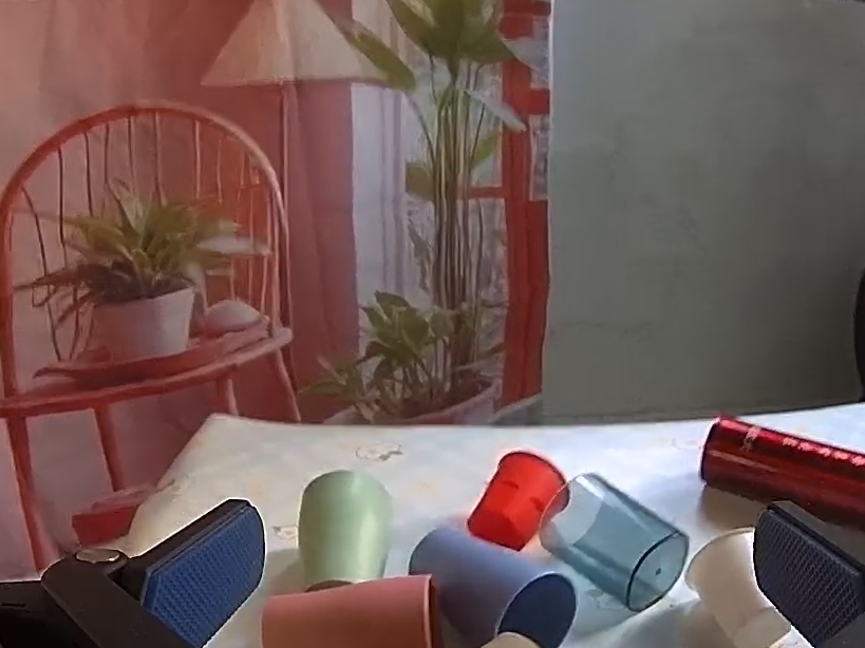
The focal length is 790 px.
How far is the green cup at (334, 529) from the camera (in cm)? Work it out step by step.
Physical size: about 6.5 cm
Edge pixels: (298, 529), (390, 529)
Apparent size = 390 - 298 = 92 px
Depth = focal length * physical size / apparent size = 790 * 6.5 / 92 = 55.8 cm
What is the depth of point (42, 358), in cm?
87.0
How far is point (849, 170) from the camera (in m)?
1.662
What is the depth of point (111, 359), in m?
0.933
